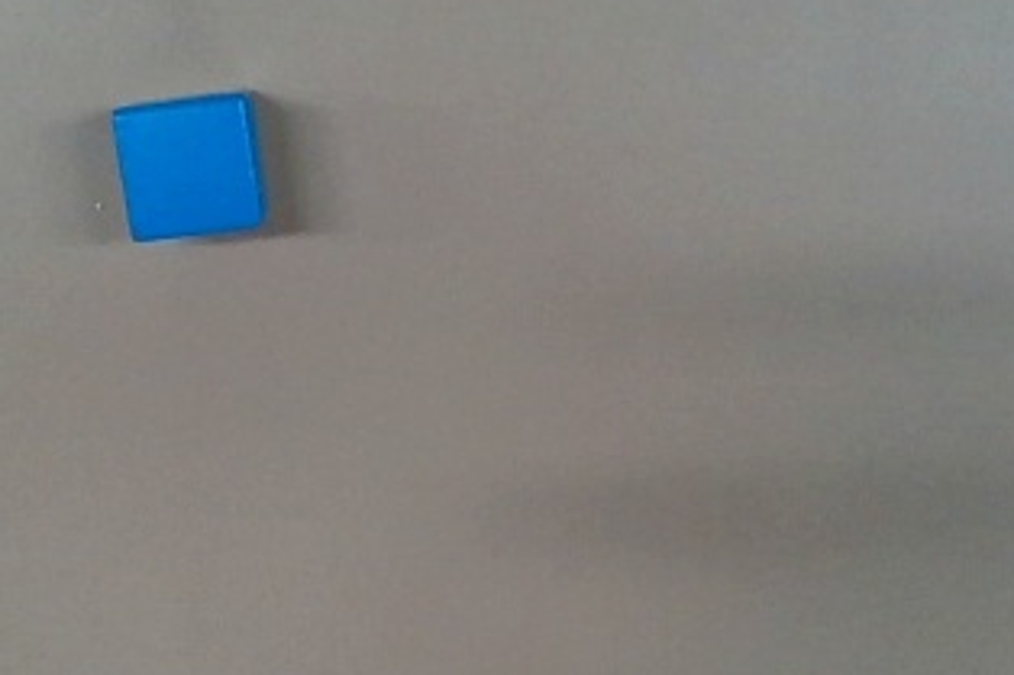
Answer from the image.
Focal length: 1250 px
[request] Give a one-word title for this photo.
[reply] Cube
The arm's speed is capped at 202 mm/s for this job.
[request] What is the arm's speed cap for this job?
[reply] The arm's speed is capped at 202 mm/s.
[request] In the real world, how wide is the blue cube near <192, 166> in centimetres? Format: JSON
[reply] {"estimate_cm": 5.3}
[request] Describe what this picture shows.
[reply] A single blue cube-shaped block sits near the upper left of a plain grey surface.
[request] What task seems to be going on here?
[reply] Probably picking up an object
